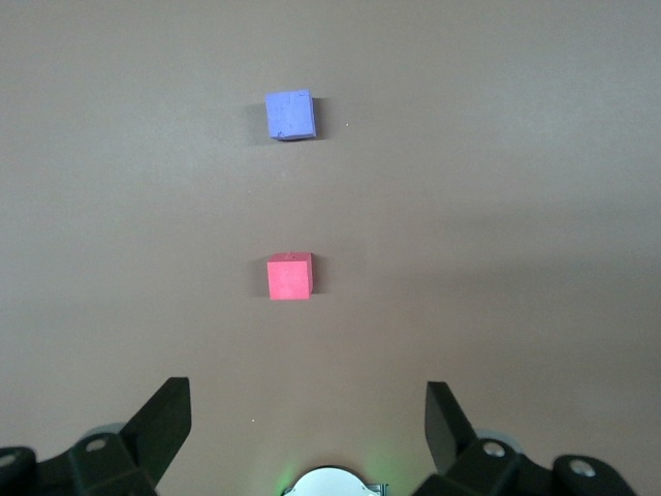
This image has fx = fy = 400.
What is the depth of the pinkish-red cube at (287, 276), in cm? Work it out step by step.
Physical size ≈ 6.8 cm
Endpoints: (268, 276), (313, 276)
Size in the image = 313 − 268 = 45 px
Depth = focal length × physical size ÷ size in the image = 400 × 6.8 ÷ 45 = 60.4 cm
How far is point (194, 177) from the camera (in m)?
0.63
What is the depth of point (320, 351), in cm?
68.4
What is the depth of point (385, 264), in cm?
64.9
